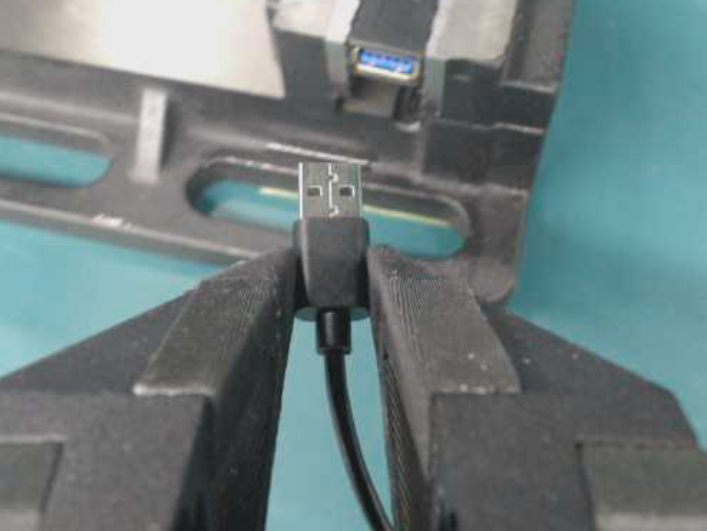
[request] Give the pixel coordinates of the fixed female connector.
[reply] column 389, row 60
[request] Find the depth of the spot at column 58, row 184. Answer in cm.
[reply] About 26.1 cm.
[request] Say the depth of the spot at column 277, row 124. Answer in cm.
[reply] About 24.8 cm.
